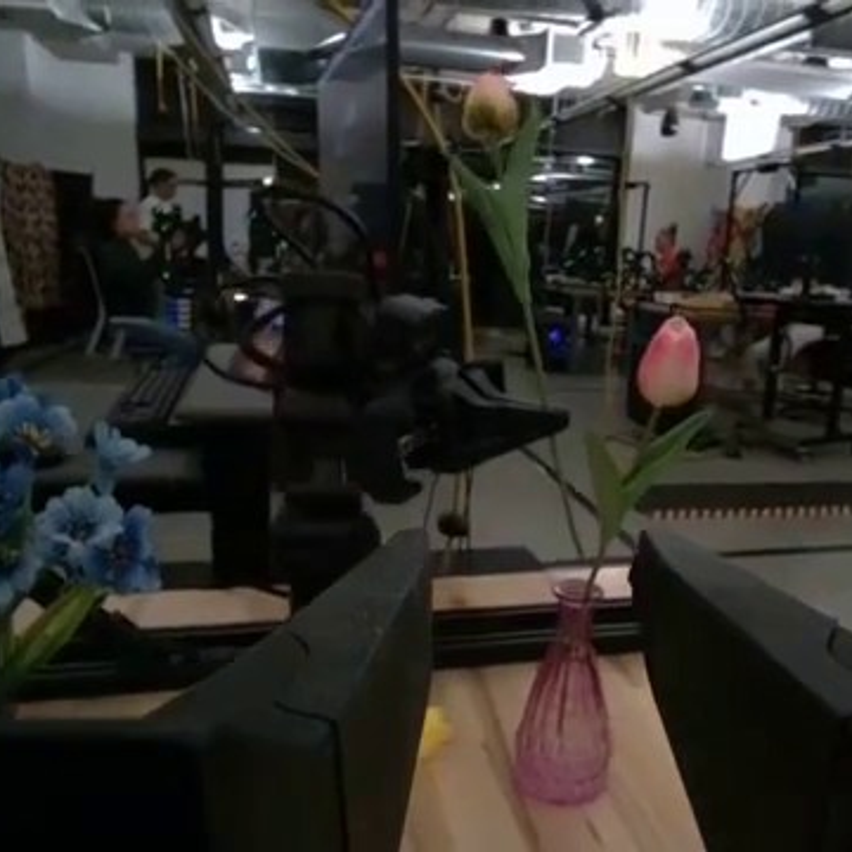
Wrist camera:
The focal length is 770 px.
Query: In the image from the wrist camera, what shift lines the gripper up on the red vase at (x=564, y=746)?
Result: Right 5.2 cm, then down 32.0 cm
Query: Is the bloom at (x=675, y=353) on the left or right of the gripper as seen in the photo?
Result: Right
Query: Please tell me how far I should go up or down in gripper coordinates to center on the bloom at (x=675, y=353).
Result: Down 5.1 cm
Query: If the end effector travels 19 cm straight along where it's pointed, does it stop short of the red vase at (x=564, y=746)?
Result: Yes
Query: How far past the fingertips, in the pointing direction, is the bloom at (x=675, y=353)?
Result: 30.5 cm
